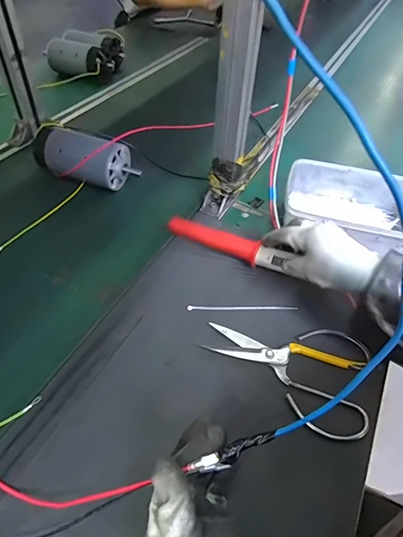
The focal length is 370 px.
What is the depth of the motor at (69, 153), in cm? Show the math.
Opposite edges: (33, 142), (141, 174)
Real size across the line of sight ≈ 20.2 cm
Size in pixels = √((141 - 33)² + (174 - 142)²) = 113 px
Distance = focal length · real size / size in pixels = 370 · 20.2 / 113 = 66.1 cm
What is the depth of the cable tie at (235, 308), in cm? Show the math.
Opposite edges: (186, 308), (298, 308)
Real size across the line of sight ≈ 15.1 cm
Size in pixels = 298 - 186 = 112 px
Distance = focal length · real size / size in pixels = 370 · 15.1 / 112 = 49.9 cm
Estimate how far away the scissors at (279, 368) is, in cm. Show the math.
Opposite edges: (210, 322), (363, 437)
Real size across the line of sight ≈ 22.9 cm
Size in pixels = √((363 - 210)² + (437 - 322)²) = 191 px
Distance = focal length · real size / size in pixels = 370 · 22.9 / 191 = 44.4 cm
